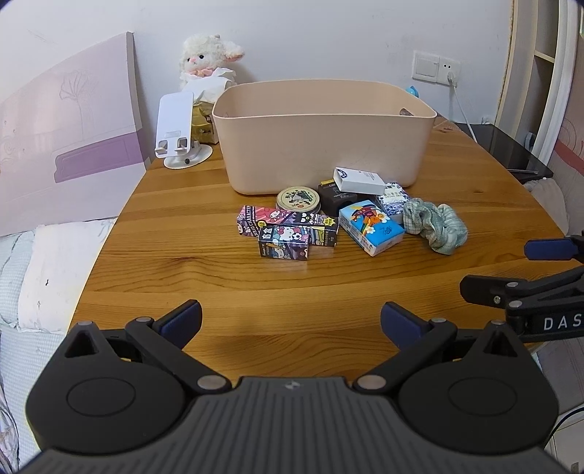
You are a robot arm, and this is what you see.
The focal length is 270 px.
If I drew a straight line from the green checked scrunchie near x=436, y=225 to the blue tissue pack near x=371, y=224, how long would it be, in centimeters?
7.3
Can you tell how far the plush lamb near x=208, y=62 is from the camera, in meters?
0.510
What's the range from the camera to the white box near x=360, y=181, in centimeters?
31.1
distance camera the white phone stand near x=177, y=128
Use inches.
15.8
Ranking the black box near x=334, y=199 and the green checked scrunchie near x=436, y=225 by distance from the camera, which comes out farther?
black box
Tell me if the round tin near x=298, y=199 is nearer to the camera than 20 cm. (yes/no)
No.
